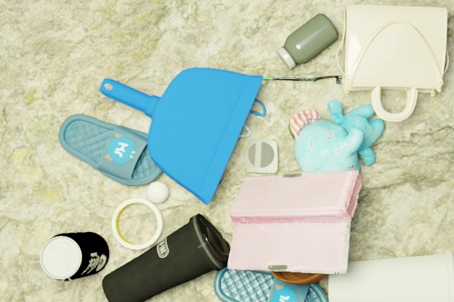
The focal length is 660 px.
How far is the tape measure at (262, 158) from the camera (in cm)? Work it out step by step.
Opposite edges: (243, 156), (278, 156)
Real size parallel to the image plane ≈ 6.3 cm
Size in pixels = 278 − 243 = 35 px
Depth = focal length × real size ÷ size in pixels = 660 × 6.3 ÷ 35 = 118.8 cm
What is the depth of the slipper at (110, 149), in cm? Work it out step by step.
Opposite edges: (58, 137), (159, 168)
Real size parallel to the image plane ≈ 19.3 cm
Size in pixels = √((159 − 58)² + (168 − 137)²) = 106 px
Depth = focal length × real size ÷ size in pixels = 660 × 19.3 ÷ 106 = 120.2 cm
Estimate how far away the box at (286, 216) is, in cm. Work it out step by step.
Opposite edges: (230, 214), (354, 214)
Real size parallel to the image plane ≈ 20.6 cm
Size in pixels = 354 − 230 = 124 px
Depth = focal length × real size ÷ size in pixels = 660 × 20.6 ÷ 124 = 109.6 cm
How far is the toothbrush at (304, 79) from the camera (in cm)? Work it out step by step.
Opposite edges: (264, 76), (342, 80)
Real size parallel to the image plane ≈ 14.3 cm
Size in pixels = √((342 − 264)² + (80 − 76)²) = 78 px
Depth = focal length × real size ÷ size in pixels = 660 × 14.3 ÷ 78 = 121.0 cm
